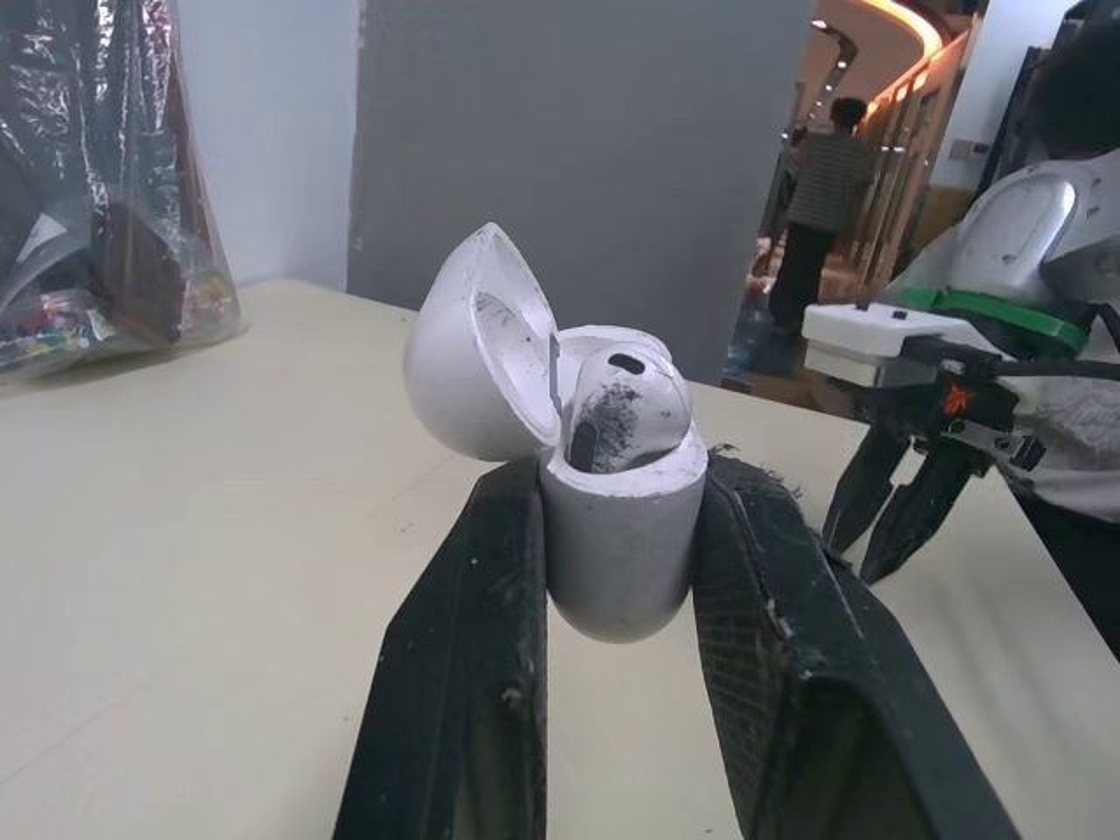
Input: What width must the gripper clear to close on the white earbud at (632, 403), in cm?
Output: 1.4 centimeters.
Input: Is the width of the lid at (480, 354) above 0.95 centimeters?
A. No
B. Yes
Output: B. Yes
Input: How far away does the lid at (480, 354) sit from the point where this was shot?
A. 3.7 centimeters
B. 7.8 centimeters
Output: B. 7.8 centimeters
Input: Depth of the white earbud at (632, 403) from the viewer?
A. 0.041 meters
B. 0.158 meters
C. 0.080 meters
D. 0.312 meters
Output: C. 0.080 meters
